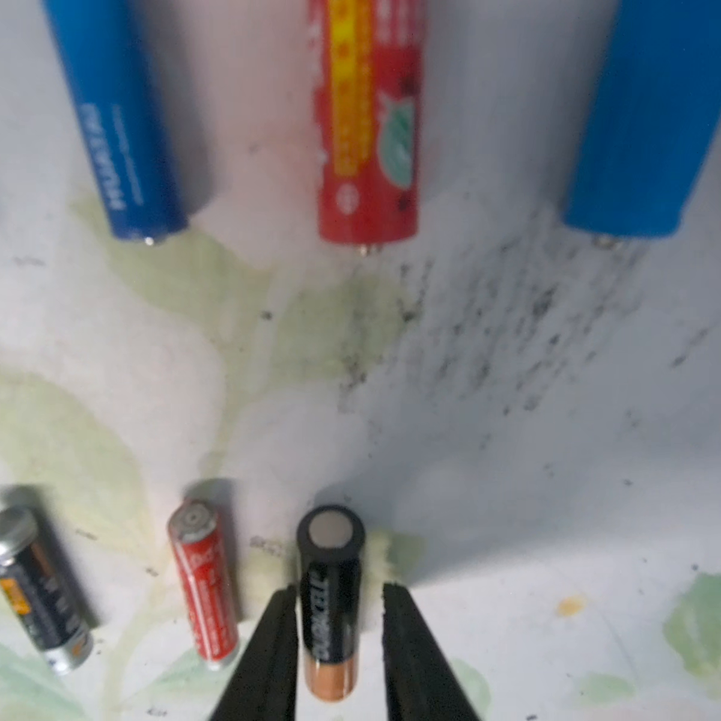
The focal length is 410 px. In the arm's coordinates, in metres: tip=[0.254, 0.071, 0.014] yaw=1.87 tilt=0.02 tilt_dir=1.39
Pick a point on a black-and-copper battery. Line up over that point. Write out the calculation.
Black-and-copper battery: pixel (327, 550)
Spot straight below the gripper: (330, 602)
Offset right in the image ≈ -0.001 m
Offset up in the image ≈ 0.024 m
Image right, in the arm's axes = (cos(yaw), sin(yaw)) = (cos(1.87), sin(1.87)) = (-0.295, 0.956)
Image up, in the arm's axes = (-sin(yaw), cos(yaw)) = (-0.956, -0.295)
Move = offset right × image right + offset up × image up = -0.001 × (-0.295, 0.956) + 0.024 × (-0.956, -0.295) = (-0.023, -0.008) m
Target = tip + move = (0.254, 0.071) + (-0.023, -0.008) = (0.231, 0.063) m
Length of the move = √((-0.023)² + (-0.008)²) = 0.024 m
Lined up before the move (within 0.02 m)? 0.024 ≥ 0.02, so no
